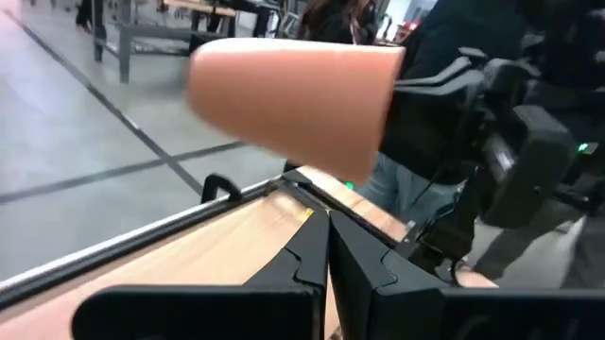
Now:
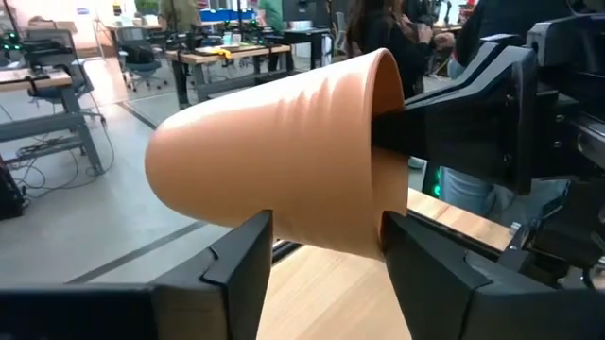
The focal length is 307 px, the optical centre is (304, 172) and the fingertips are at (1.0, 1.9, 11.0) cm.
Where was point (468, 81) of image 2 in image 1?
[439, 83]
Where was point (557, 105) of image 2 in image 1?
[485, 118]
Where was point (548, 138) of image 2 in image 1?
[471, 137]
